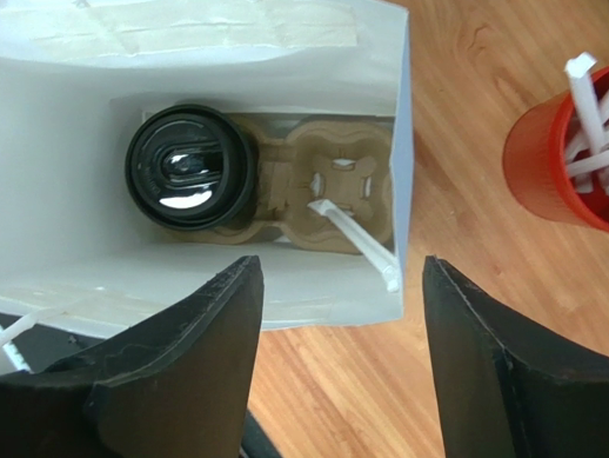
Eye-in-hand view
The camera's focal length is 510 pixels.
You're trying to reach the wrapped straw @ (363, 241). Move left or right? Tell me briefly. Right, as far as I can tell.
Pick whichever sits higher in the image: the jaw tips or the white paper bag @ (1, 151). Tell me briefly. The white paper bag @ (1, 151) is higher in the image.
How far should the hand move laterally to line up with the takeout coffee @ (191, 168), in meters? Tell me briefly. Estimate: 0.103 m left.
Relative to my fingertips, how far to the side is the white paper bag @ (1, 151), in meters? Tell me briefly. Maybe 0.174 m left.
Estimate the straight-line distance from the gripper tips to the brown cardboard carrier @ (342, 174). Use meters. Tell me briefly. roughly 0.308 m
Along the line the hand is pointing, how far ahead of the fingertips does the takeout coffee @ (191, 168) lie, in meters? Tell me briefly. Around 0.158 m to go.
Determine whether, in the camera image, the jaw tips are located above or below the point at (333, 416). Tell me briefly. The jaw tips appear above the point at (333, 416) in the camera image.
